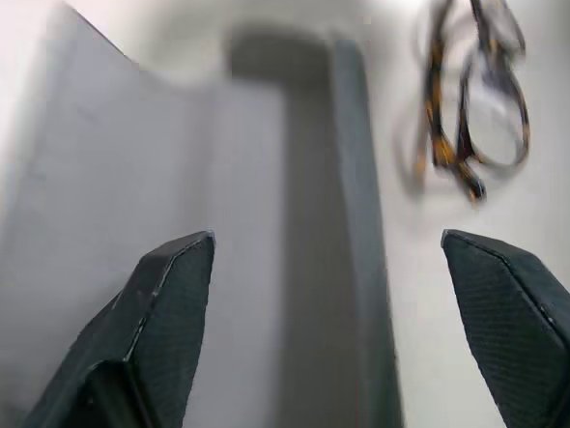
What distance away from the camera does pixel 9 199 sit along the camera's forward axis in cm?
13.2

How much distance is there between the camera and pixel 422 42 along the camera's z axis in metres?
0.188

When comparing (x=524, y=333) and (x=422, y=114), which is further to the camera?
(x=422, y=114)

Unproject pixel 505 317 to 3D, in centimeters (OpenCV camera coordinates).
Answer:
(4.2, 1.9, 7.0)

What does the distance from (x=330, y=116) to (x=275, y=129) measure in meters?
0.025

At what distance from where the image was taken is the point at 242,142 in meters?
0.154

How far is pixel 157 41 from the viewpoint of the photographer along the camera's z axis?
0.586 feet

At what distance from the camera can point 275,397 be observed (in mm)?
112

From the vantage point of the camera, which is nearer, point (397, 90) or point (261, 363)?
point (261, 363)

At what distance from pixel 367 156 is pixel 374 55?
0.060 meters

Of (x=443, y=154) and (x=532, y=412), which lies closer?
(x=532, y=412)

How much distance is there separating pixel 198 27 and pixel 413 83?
0.107 m

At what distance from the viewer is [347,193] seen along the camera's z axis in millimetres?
147

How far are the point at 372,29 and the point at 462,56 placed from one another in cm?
4.7

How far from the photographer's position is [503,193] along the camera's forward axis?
154 millimetres

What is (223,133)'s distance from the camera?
15.5cm

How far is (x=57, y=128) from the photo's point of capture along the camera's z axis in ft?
0.485

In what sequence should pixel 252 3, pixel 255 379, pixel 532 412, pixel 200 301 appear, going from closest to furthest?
pixel 532 412, pixel 200 301, pixel 255 379, pixel 252 3

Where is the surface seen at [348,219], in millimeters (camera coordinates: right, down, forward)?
(24, 2, 142)

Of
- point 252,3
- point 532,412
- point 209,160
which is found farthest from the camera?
point 252,3

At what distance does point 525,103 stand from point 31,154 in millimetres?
211

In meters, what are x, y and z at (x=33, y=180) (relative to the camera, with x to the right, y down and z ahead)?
(-0.089, -0.012, 0.136)

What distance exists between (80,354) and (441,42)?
0.203m
